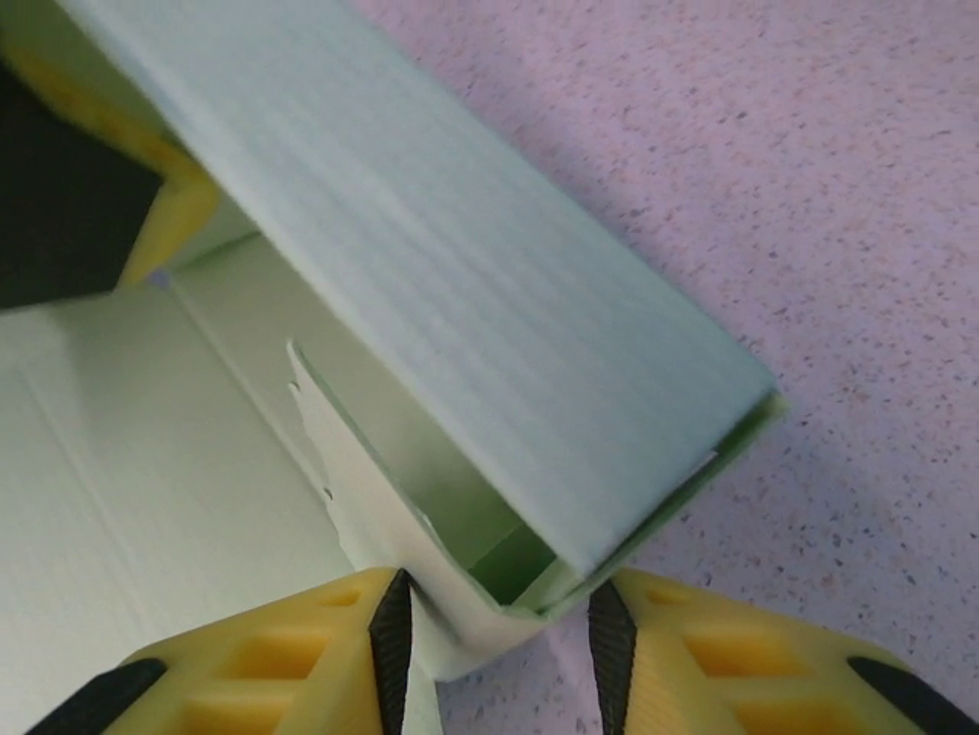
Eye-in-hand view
Q1. Which ways, and how much each, should the gripper shift so its fingertips land on the box at (436, 351)?
(A) left: 8 millimetres, down: 45 millimetres and back: 7 millimetres
(B) left: 8 millimetres, up: 45 millimetres and back: 7 millimetres
A1. (B)

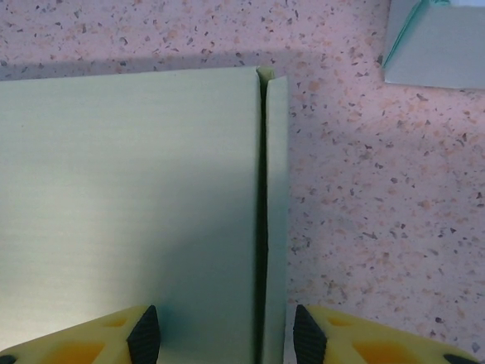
Q2. Which ways, and how much each, should the gripper shift so its fingertips land on the paper box at (112, 193)?
(A) left: 36 millimetres, up: 29 millimetres and forward: 25 millimetres
(B) right: 36 millimetres, down: 29 millimetres and forward: 25 millimetres
(C) left: 36 millimetres, down: 29 millimetres and forward: 25 millimetres
(D) right: 36 millimetres, up: 29 millimetres and forward: 25 millimetres
A2. (A)

